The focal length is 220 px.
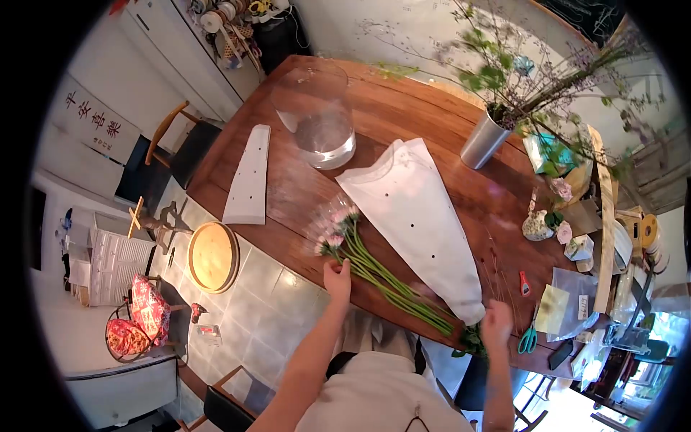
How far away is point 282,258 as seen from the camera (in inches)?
25.89

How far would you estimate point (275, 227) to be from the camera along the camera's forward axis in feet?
2.226

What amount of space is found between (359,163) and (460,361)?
1293 millimetres

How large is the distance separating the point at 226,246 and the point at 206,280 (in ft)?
1.371

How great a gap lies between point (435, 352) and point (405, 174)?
1208mm

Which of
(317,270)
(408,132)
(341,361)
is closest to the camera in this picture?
(341,361)

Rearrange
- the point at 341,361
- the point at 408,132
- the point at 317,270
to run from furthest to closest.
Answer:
1. the point at 408,132
2. the point at 317,270
3. the point at 341,361

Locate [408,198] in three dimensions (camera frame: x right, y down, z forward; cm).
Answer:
(11.2, -7.5, 57.1)

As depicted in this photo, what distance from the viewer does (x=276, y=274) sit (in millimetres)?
1410

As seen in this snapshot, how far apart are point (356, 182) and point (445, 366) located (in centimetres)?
126.0

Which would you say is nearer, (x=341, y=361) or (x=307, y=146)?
(x=341, y=361)

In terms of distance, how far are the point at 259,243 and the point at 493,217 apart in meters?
0.773

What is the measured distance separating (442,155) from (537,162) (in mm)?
375

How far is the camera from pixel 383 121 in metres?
0.710

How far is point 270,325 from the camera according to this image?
1.382m

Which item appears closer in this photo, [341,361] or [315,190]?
[341,361]

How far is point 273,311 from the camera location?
1.395 meters

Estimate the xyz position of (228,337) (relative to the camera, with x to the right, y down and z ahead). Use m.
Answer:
(-1.106, 0.898, 1.379)

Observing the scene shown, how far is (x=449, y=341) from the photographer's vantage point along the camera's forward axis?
22.44 inches

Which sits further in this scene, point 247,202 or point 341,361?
point 247,202

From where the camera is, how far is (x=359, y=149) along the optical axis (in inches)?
27.82

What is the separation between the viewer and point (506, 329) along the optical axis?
0.392 m

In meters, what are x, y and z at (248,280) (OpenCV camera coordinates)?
(-0.859, 0.389, 1.431)
